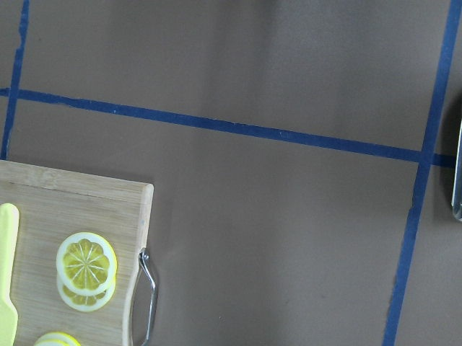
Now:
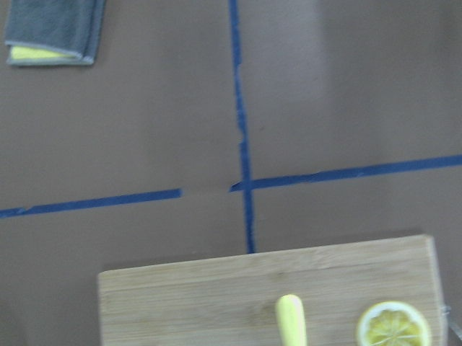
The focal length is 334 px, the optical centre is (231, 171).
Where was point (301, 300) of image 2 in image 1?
[20, 211]
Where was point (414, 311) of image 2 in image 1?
[109, 247]
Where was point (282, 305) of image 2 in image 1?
[0, 211]
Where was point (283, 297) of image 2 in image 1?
[4, 204]
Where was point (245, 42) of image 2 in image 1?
out of view
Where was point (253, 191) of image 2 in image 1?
[17, 100]
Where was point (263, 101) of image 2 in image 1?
[47, 10]
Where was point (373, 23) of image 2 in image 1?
out of view
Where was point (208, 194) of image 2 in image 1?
out of view
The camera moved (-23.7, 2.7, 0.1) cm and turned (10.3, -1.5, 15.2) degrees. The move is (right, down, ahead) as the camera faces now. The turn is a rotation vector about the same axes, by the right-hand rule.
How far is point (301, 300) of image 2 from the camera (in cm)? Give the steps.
In image 1: (20, 211)
Lens distortion: small
Without the rotation = (20, 211) rotated by (-10.3, 1.5, -15.2) degrees = (48, 328)
Shift in x = 48 - 301 = -253 px
Pixels from centre = 48 - 231 = -183 px
Depth = (focal length * move right - pixels from centre * move ahead) / shift = (334 * (-23.7) - (-183) * 0.1) / (-253) = (-7915.8 - (-18.3)) / (-253) = -7897.5 / (-253) = 31.2 cm
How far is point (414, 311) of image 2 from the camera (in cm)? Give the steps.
In image 1: (109, 247)
Lens distortion: small
Without the rotation = (109, 247) rotated by (-10.3, 1.5, -15.2) degrees = (145, 343)
Shift in x = 145 - 414 = -269 px
Pixels from centre = 145 - 231 = -86 px
Depth = (focal length * move right - pixels from centre * move ahead) / shift = (334 * (-23.7) - (-86) * 0.1) / (-269) = (-7915.8 - (-8.6)) / (-269) = -7907.2 / (-269) = 29.4 cm
